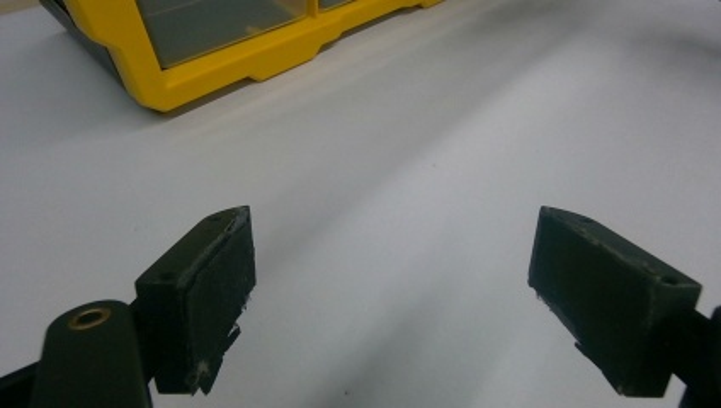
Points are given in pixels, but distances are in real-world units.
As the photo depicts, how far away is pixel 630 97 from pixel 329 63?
9.54 inches

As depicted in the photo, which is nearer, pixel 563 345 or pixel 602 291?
pixel 602 291

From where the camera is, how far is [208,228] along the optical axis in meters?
0.077

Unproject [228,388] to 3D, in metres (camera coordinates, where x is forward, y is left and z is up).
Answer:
(0.144, 0.052, -0.073)

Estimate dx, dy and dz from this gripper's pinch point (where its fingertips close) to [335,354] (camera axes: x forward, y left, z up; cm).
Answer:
(4.2, 2.0, -5.6)

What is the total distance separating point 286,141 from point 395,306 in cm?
12.2

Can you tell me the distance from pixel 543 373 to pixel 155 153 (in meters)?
0.231

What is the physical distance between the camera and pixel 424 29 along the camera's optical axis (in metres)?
0.329

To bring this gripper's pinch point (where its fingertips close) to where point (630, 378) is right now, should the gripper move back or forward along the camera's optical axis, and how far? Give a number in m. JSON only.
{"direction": "back", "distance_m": 0.043}

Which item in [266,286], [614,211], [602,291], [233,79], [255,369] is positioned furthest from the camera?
[233,79]

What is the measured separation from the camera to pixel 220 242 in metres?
0.071

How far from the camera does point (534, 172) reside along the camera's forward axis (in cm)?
23.3

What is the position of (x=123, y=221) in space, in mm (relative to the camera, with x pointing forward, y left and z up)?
(186, 120, -9)

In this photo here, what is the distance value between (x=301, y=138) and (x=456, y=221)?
0.352 ft

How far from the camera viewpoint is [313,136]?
23.5cm

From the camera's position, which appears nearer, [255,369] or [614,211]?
[255,369]

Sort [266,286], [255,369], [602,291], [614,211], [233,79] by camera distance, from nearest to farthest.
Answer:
[602,291]
[255,369]
[266,286]
[614,211]
[233,79]

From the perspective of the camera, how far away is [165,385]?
62mm

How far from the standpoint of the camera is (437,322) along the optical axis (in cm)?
16.8

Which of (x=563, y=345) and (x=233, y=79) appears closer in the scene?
(x=563, y=345)

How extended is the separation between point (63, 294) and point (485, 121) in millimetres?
259

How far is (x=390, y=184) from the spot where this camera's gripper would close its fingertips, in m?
0.105

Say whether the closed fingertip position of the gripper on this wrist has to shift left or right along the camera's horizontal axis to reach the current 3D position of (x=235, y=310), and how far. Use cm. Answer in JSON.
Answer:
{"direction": "left", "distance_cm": 3.6}

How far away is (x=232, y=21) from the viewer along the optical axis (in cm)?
22.9

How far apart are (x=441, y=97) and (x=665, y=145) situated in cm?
16.3

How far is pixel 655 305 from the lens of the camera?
0.215 ft

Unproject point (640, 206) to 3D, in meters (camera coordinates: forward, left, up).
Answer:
(0.223, -0.170, -0.001)
